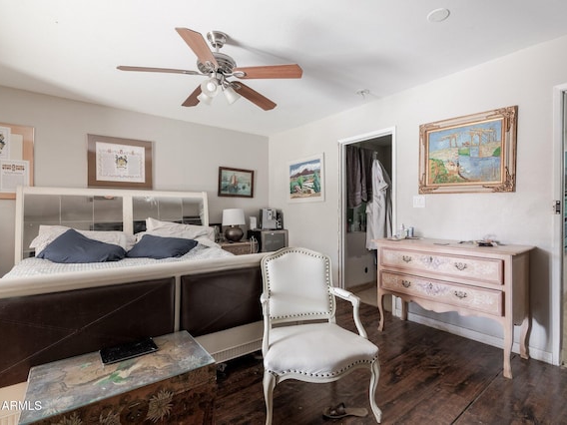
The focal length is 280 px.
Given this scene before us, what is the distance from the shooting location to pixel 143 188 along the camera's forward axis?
4.00 meters

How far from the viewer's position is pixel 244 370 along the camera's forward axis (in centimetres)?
208

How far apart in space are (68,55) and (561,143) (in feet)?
13.6

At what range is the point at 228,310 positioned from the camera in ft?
6.57

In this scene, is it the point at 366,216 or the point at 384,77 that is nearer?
the point at 384,77

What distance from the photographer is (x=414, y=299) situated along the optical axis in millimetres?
2516

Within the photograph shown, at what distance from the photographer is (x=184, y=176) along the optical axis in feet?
14.2

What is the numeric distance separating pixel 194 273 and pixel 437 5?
2394 millimetres

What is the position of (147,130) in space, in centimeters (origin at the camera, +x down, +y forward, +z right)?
(-118, 404, -194)

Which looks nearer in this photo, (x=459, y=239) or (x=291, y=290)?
(x=291, y=290)

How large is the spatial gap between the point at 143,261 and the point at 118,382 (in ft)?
6.38

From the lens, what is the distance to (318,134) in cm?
420

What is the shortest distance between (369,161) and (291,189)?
138 cm

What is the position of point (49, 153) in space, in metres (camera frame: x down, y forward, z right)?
(-0.71, 3.40, -2.79)

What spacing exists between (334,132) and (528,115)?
2.15 meters

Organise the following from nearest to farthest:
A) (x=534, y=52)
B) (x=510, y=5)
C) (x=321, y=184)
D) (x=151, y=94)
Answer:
(x=510, y=5) → (x=534, y=52) → (x=151, y=94) → (x=321, y=184)

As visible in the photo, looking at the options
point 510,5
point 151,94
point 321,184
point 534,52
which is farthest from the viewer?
point 321,184

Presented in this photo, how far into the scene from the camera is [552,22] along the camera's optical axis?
6.39 ft

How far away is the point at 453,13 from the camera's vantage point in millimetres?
1879

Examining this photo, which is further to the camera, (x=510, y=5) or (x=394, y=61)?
(x=394, y=61)

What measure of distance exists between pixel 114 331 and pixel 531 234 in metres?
3.11

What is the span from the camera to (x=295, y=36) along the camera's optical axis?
7.09 ft

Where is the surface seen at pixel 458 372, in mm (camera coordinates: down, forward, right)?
(1183, 2033, 1297)
